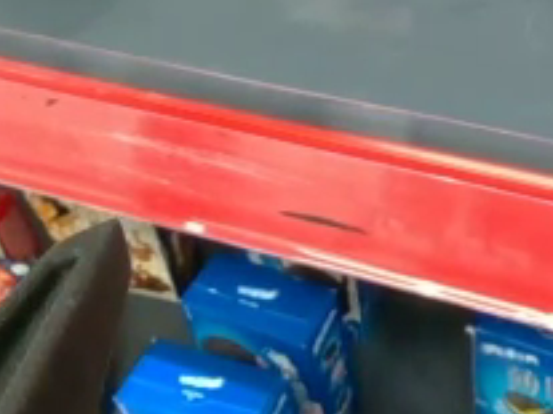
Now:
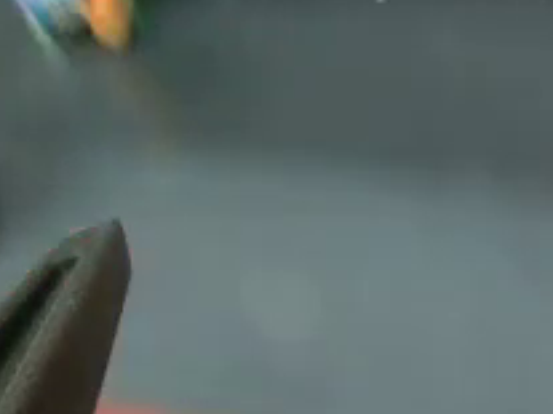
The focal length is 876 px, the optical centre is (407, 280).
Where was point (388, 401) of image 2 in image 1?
[437, 68]
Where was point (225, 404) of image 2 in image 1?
[234, 62]
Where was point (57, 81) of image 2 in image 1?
out of view
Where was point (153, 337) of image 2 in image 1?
[154, 0]
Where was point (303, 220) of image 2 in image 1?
out of view
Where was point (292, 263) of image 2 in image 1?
out of view
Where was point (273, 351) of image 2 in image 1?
[298, 17]
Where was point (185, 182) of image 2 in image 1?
out of view
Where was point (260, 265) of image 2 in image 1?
out of view
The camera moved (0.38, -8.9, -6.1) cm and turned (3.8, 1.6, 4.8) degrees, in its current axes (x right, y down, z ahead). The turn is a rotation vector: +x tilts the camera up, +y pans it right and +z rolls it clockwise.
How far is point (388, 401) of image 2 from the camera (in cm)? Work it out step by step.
Match in image 1: (437, 68)
Lens distortion: small
Corrected for the turn = (437, 68) rotated by (-3.8, -1.6, -4.8) degrees = (397, 128)
Disparity in y = 128 - 401 = -273 px
Pixels from centre = 128 - 280 = -152 px
Depth = (focal length · move down - pixels from centre · move ahead) / disparity = (876 · (-8.9) - (-152) · (-6.1)) / (-273) = (-7796.4 - 927.2) / (-273) = -8723.6 / (-273) = 32.0 cm
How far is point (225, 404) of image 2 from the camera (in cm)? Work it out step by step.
Match in image 1: (234, 62)
Lens distortion: small
Corrected for the turn = (234, 62) rotated by (-3.8, -1.6, -4.8) degrees = (196, 138)
Disparity in y = 138 - 404 = -266 px
Pixels from centre = 138 - 280 = -142 px
Depth = (focal length · move down - pixels from centre · move ahead) / disparity = (876 · (-8.9) - (-142) · (-6.1)) / (-266) = (-7796.4 - 866.2) / (-266) = -8662.6 / (-266) = 32.6 cm
